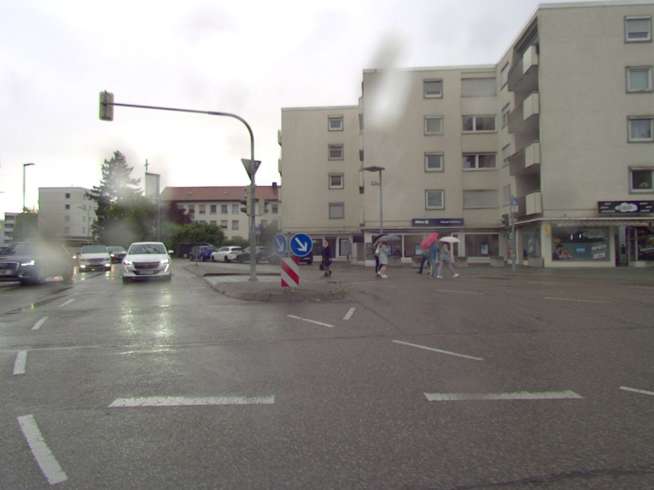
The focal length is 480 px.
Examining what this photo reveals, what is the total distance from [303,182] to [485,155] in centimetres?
1667

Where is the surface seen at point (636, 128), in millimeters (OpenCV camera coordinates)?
(17219, -6296, 26754)

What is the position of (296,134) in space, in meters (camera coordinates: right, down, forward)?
(-2.87, -10.33, 46.13)

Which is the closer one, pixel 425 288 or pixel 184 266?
pixel 425 288

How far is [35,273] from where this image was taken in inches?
647

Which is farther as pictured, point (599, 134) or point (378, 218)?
point (378, 218)

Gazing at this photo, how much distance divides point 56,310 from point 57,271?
9.32 metres

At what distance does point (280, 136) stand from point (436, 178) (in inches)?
681

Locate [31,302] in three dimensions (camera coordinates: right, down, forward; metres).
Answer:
(-6.77, 1.27, 11.10)

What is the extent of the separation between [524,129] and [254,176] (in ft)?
71.9

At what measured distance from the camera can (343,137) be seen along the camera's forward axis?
45.8m

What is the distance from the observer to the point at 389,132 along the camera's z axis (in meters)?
36.4

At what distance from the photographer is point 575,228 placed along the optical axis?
2666 centimetres

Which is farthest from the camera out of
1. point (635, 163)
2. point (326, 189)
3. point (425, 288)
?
point (326, 189)

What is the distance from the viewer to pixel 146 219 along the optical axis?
2747 inches

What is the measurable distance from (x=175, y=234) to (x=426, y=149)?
4035 cm

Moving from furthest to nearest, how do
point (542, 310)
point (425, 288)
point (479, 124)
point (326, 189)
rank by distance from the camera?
point (326, 189)
point (479, 124)
point (425, 288)
point (542, 310)

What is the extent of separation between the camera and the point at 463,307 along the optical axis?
33.1ft

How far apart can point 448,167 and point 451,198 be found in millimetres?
2258

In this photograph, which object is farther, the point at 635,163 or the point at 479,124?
the point at 479,124

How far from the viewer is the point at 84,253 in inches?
1149

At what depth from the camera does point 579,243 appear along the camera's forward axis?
26.6 m

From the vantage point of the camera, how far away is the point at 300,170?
4609 centimetres
